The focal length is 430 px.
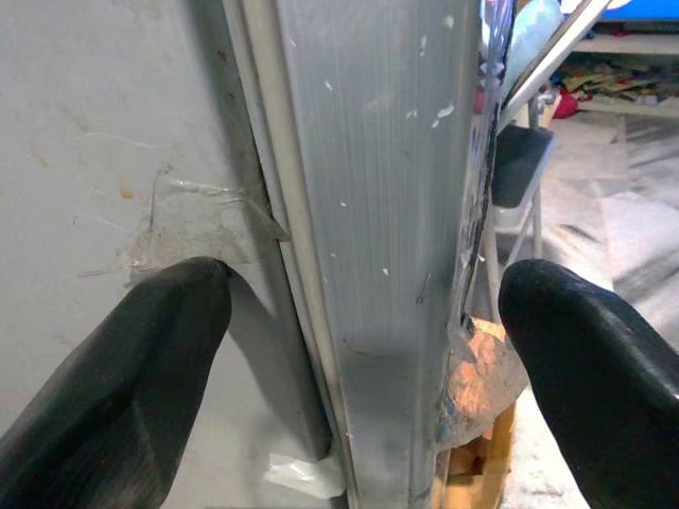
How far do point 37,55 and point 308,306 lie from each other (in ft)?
0.22

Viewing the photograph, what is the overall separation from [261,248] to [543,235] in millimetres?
1314

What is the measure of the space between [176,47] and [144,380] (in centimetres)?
5.1

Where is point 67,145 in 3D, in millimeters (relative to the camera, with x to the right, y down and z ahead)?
(-53, -21, 82)

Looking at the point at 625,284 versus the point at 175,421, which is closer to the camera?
the point at 175,421

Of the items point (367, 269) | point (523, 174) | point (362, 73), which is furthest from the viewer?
point (523, 174)

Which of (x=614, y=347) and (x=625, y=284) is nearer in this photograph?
(x=614, y=347)

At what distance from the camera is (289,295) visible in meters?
0.10

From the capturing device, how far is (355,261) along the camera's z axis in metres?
0.09

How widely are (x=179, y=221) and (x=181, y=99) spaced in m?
0.03

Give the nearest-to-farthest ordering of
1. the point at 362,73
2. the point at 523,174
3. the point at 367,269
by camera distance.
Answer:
the point at 362,73 < the point at 367,269 < the point at 523,174

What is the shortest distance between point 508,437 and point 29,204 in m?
0.91

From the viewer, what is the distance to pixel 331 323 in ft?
0.33

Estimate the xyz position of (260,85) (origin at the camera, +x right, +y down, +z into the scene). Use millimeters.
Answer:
(-13, -26, 67)

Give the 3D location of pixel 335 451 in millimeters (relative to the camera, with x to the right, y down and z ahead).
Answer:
(-2, 66, 144)

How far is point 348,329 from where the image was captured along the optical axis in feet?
0.33

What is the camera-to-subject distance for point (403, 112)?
0.218 feet

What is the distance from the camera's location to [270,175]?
0.08 m

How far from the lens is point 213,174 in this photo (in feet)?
0.27

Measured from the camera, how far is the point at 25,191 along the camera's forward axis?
91mm

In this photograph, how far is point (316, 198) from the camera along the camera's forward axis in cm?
7.7

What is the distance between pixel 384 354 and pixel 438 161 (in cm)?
4.9
